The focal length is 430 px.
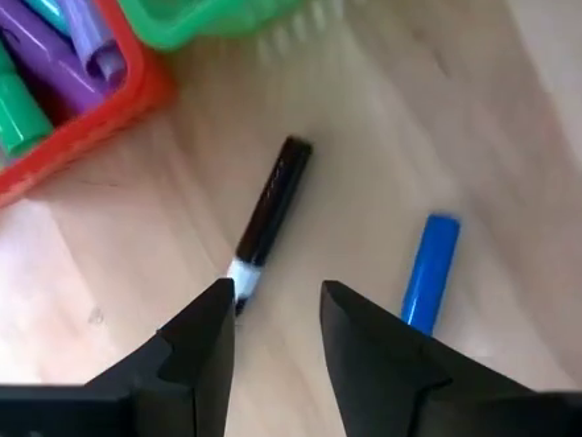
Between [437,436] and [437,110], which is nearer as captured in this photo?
[437,436]

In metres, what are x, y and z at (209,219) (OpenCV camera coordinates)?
(-0.031, 0.001, 0.158)

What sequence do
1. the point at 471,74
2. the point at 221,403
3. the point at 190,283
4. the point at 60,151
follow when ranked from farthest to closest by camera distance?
1. the point at 190,283
2. the point at 471,74
3. the point at 60,151
4. the point at 221,403

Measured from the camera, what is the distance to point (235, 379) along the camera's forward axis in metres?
0.165

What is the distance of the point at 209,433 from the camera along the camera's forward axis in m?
0.067

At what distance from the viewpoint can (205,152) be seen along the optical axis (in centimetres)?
15.5

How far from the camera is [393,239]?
149mm

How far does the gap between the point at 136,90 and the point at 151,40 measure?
1.2 centimetres

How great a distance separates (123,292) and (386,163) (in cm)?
11.2

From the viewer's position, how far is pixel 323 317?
0.339 ft

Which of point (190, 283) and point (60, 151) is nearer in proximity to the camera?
point (60, 151)

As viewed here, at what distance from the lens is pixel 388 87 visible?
0.143 m

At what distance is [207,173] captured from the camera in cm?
15.5

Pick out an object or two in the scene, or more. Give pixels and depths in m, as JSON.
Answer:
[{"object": "black-and-white marker", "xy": [269, 218], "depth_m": 0.147}, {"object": "blue marker", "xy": [432, 272], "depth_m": 0.140}]

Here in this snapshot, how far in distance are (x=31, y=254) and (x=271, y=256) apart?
4.11 inches

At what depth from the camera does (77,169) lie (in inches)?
6.41

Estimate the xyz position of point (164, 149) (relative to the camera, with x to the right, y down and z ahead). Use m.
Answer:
(-0.048, -0.026, 0.157)

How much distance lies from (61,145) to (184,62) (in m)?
0.064
